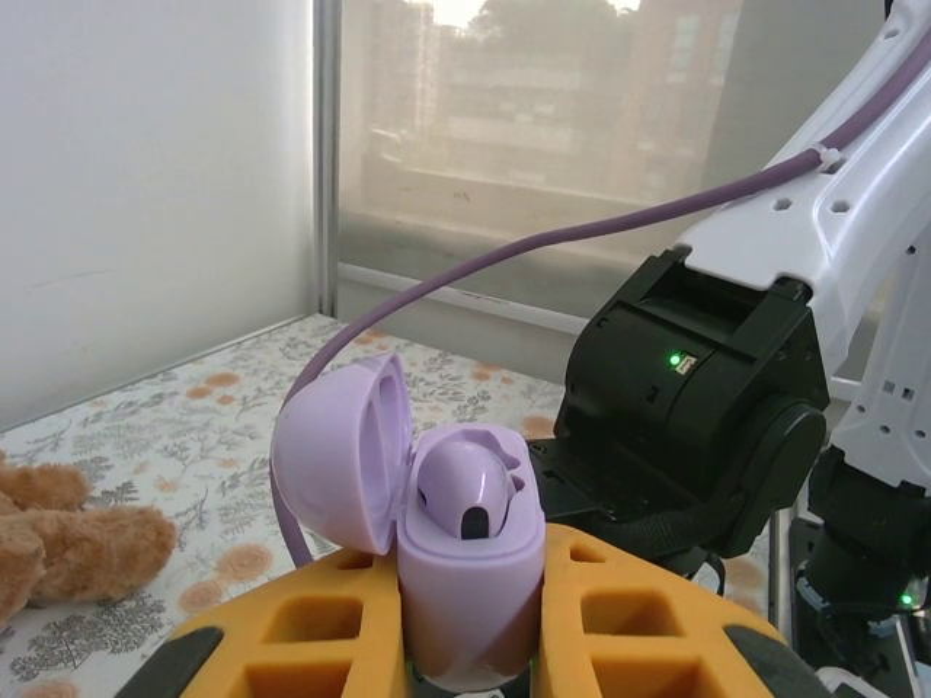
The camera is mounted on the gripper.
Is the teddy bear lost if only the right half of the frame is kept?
Yes.
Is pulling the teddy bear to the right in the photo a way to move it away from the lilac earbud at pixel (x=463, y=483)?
No.
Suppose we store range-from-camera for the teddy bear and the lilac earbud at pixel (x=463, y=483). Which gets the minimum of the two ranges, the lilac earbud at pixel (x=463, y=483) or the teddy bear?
The lilac earbud.
